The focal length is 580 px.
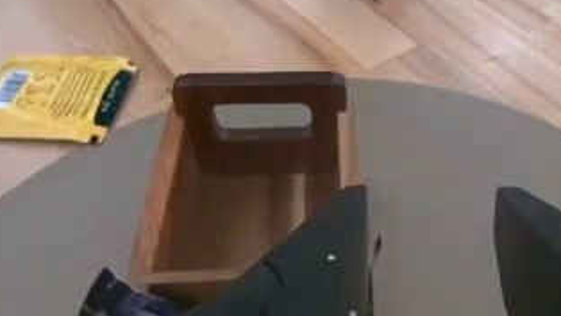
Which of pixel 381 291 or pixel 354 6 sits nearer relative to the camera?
pixel 381 291

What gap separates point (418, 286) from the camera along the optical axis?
0.794ft

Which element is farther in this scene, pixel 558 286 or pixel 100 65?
pixel 100 65

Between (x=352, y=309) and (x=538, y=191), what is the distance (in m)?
0.220

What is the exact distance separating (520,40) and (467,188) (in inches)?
5.35

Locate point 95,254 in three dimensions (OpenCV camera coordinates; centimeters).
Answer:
(-7.6, 4.0, 26.5)

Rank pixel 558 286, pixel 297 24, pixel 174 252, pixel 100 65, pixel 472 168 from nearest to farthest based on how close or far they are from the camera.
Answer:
1. pixel 558 286
2. pixel 174 252
3. pixel 472 168
4. pixel 100 65
5. pixel 297 24

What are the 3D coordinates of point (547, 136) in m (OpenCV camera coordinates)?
(0.143, -0.011, 0.293)

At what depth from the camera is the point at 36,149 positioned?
0.312 meters

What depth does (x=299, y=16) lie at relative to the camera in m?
0.379

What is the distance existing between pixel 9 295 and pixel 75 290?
0.025m

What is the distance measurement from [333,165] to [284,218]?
3.1 cm

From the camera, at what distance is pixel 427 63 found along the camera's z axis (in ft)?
1.116

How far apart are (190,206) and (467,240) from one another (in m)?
0.121

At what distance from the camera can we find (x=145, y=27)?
378 mm

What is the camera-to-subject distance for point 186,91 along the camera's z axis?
0.784ft

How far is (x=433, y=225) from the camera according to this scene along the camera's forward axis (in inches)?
10.31

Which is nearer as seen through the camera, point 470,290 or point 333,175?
point 470,290

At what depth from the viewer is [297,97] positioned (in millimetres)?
237

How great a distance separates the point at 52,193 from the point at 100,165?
2.4 centimetres

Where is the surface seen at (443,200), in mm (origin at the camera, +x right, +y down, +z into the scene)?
(78, 21, 271)

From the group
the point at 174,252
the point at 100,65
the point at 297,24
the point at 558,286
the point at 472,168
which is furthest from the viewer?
the point at 297,24

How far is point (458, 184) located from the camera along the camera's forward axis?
276mm
